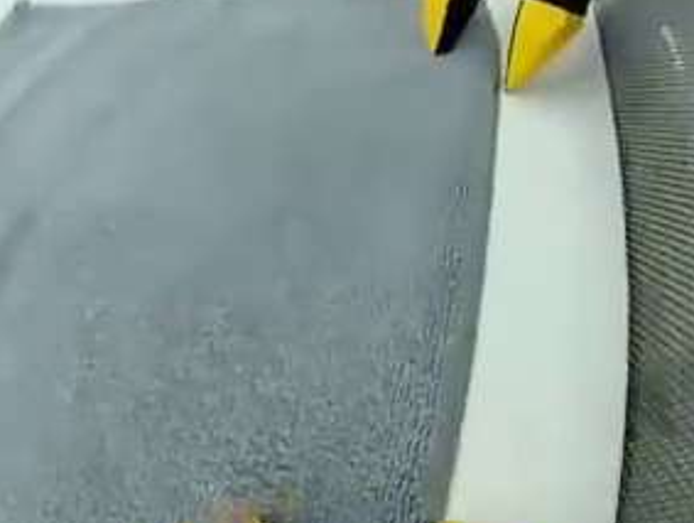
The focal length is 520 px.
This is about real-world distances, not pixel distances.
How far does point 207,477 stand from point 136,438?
2.6 centimetres

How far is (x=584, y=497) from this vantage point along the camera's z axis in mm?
117

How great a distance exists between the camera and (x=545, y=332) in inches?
5.82

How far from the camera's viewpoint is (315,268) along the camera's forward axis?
168mm

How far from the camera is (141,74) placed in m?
0.255

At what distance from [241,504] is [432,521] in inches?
1.96

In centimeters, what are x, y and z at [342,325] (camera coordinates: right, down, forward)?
(-0.2, 1.9, 15.4)

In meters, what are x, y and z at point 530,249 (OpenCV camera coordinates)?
(0.061, -0.005, 0.167)

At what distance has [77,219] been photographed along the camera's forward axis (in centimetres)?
19.2

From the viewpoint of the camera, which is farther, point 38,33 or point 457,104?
point 38,33

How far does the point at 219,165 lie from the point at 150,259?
1.92 inches

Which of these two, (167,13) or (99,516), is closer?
(99,516)

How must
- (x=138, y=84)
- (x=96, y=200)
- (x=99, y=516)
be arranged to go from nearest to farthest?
(x=99, y=516)
(x=96, y=200)
(x=138, y=84)

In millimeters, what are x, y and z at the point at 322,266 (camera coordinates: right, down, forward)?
(-8, 2, 168)

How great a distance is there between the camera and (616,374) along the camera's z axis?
13.7 centimetres

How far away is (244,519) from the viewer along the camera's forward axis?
121 millimetres

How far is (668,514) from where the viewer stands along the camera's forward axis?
0.104 m

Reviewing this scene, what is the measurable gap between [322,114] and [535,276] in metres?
0.113

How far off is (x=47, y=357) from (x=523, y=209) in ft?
0.570

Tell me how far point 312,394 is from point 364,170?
89 mm

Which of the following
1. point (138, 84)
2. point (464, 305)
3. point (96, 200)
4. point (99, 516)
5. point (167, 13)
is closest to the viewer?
point (99, 516)

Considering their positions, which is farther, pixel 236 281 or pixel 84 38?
pixel 84 38

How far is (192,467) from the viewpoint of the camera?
0.427 feet
